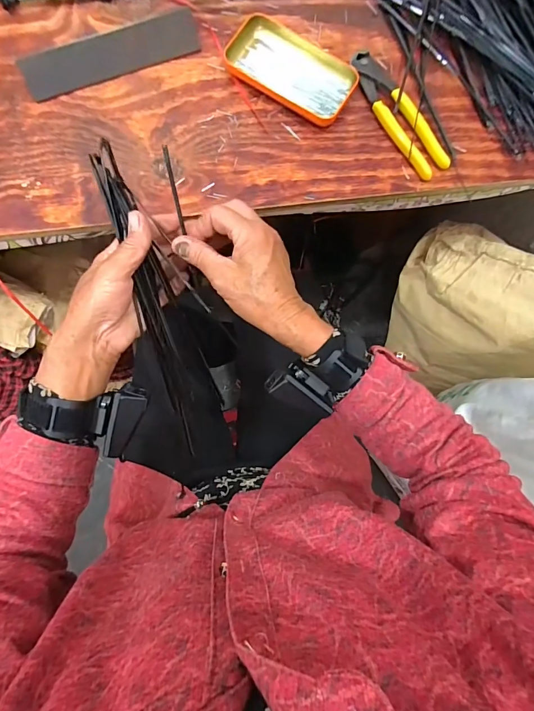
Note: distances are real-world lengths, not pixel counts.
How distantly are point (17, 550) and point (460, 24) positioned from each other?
728 millimetres

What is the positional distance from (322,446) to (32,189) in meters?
0.490

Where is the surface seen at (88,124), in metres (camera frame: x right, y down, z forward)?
(-0.201, -0.259, 0.422)

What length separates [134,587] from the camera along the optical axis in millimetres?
271

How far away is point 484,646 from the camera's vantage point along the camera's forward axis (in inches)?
7.24

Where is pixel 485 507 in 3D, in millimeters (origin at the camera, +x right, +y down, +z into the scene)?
(153, 106, 262)

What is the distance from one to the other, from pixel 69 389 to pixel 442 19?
59.9 centimetres

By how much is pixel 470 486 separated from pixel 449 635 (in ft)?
0.367

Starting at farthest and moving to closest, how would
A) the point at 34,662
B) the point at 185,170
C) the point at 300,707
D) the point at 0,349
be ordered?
the point at 0,349 > the point at 185,170 > the point at 34,662 > the point at 300,707

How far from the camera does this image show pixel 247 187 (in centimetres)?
42.3

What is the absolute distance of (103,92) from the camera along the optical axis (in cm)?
43.1

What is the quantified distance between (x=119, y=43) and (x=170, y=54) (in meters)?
0.056

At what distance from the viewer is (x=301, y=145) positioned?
0.435 meters

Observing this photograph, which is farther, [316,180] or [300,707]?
[316,180]

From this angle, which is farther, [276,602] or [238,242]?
[238,242]

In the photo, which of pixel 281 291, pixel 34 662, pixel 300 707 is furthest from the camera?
pixel 281 291

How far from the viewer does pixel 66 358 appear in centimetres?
31.9

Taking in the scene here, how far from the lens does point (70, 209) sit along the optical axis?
1.334 ft

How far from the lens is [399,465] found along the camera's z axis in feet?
1.137

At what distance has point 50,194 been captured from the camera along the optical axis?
41.1 centimetres

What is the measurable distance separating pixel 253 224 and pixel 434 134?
10.98 inches

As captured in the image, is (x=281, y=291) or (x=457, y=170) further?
(x=457, y=170)

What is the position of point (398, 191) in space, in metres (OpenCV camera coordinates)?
(0.154, -0.192, 0.437)
